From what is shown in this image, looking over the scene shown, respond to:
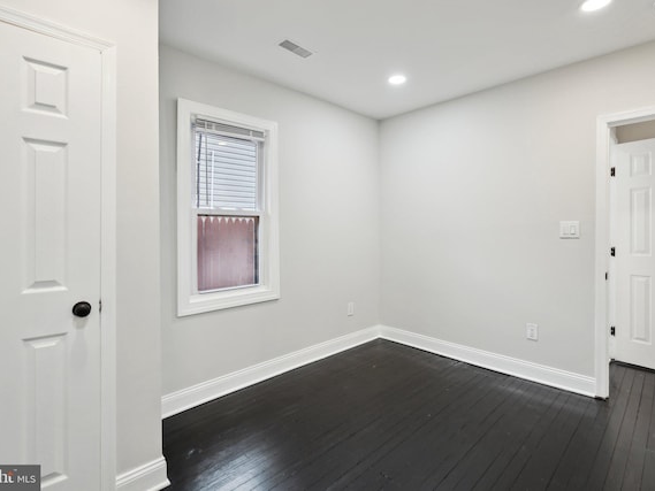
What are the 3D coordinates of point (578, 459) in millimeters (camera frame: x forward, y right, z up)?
(1895, 1397, -1191)

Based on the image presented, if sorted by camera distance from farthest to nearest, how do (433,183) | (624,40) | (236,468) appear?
1. (433,183)
2. (624,40)
3. (236,468)

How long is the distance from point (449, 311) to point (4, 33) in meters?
3.61

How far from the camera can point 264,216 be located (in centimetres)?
304

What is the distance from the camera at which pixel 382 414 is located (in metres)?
2.39

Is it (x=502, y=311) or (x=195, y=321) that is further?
(x=502, y=311)

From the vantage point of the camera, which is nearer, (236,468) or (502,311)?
(236,468)

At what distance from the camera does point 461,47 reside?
2.42 meters

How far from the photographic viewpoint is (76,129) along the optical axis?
1.48 metres

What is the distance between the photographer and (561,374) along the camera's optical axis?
2.78m

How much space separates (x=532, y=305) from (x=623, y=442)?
1.11 m

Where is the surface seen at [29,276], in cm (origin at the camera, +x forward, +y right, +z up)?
(140, -121, -13)

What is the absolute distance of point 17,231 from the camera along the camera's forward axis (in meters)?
1.38

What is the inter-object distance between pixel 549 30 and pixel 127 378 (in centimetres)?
320

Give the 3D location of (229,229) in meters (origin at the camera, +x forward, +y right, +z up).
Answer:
(2.88, -0.82, 0.14)

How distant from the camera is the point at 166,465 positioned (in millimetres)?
1774

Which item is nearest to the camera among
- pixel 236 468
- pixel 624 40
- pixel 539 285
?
pixel 236 468

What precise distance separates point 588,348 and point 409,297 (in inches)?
64.2

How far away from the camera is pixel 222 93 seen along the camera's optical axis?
2.70 meters

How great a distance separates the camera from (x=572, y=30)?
222 cm

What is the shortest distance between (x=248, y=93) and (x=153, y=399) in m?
2.34

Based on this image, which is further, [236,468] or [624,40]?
[624,40]

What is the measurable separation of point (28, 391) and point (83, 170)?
939mm
